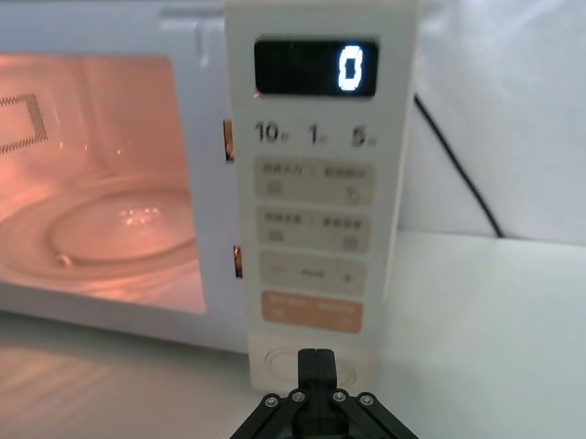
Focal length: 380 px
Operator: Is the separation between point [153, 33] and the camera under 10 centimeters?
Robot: No.
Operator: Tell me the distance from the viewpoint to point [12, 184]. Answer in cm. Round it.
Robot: Point [12, 184] sits about 45 centimeters away.
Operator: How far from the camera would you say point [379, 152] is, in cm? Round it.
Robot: Close to 17 centimeters.
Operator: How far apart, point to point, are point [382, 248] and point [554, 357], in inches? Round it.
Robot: It's about 9 inches.
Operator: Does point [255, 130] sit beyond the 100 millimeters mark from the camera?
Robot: Yes.
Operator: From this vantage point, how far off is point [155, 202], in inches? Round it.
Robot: Roughly 18 inches from the viewpoint.
